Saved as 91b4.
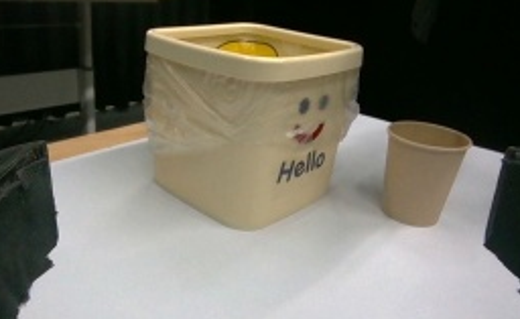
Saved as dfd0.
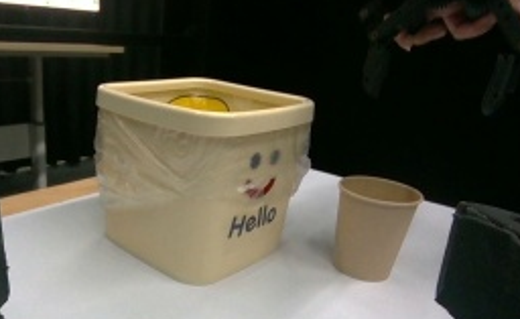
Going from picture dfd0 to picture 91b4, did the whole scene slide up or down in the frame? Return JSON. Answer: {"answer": "up"}
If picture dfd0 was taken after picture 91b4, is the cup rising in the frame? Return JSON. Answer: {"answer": "no"}
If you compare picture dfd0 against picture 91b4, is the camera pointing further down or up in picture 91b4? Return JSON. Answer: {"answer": "down"}
